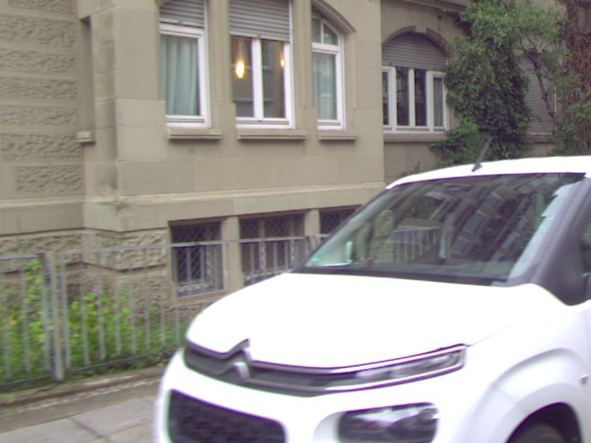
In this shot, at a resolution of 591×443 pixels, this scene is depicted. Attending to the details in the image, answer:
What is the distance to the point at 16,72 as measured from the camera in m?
8.47

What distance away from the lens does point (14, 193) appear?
855 cm

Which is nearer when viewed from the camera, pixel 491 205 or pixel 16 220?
pixel 491 205

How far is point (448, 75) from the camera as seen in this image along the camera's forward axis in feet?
43.8

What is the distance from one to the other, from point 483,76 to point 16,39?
23.4 feet

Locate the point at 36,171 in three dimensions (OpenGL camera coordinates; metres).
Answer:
(-2.98, 0.58, -8.67)

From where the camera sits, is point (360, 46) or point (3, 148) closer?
point (3, 148)

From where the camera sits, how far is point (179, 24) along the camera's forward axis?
8850mm

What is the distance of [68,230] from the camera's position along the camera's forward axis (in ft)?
29.1

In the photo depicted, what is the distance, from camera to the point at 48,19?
867 cm

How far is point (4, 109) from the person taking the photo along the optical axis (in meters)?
8.42

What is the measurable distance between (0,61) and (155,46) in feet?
5.54

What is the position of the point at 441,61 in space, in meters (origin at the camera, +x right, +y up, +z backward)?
(2.93, 3.09, -13.36)

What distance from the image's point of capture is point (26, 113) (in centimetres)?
857

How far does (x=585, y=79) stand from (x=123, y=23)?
9043 mm

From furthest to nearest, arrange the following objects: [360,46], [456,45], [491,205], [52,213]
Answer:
1. [456,45]
2. [360,46]
3. [52,213]
4. [491,205]

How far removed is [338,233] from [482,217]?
138cm

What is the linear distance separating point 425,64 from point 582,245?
10678mm

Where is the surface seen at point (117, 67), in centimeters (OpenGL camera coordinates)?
(-196, 168, -814)

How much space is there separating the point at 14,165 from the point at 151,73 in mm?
1852

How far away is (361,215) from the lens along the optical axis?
4.10m

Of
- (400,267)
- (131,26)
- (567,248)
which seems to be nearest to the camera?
(567,248)

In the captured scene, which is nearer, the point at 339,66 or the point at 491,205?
the point at 491,205
